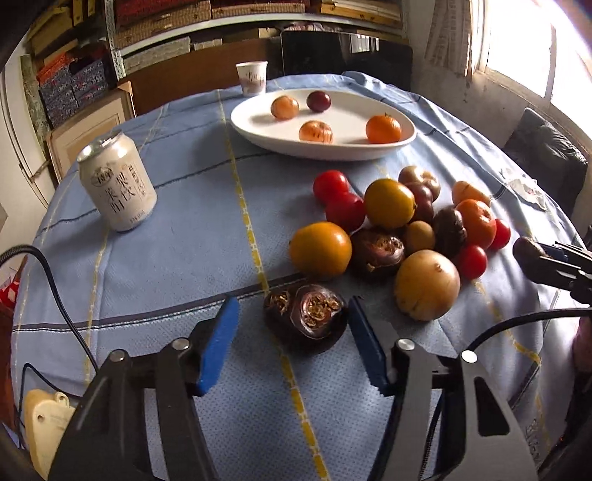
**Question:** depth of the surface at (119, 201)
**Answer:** roughly 15.9 cm

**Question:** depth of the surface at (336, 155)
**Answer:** roughly 20.8 cm

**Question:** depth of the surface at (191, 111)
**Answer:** roughly 41.2 cm

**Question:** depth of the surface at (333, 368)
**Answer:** roughly 11.3 cm

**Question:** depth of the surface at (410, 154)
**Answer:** roughly 26.6 cm

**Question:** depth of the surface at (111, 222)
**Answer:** roughly 17.1 cm

